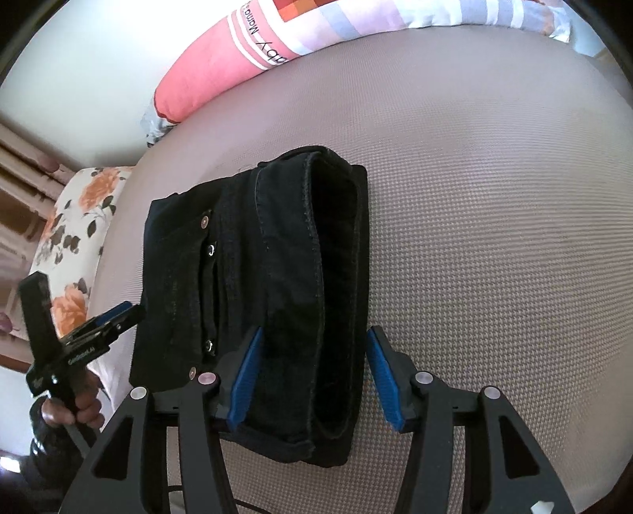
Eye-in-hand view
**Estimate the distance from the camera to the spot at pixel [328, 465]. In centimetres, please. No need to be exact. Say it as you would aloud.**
Eleven centimetres

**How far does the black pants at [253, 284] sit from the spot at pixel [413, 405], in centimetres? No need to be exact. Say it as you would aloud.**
Ten centimetres

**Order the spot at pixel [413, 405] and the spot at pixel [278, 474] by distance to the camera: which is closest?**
The spot at pixel [413, 405]

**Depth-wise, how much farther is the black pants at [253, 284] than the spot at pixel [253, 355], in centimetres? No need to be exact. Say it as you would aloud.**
Four centimetres

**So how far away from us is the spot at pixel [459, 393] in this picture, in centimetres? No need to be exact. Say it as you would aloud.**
Seven centimetres

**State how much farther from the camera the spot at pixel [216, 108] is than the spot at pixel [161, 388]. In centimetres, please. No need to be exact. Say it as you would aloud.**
Twenty-one centimetres

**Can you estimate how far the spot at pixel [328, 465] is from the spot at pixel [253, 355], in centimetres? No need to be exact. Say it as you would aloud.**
Nine centimetres

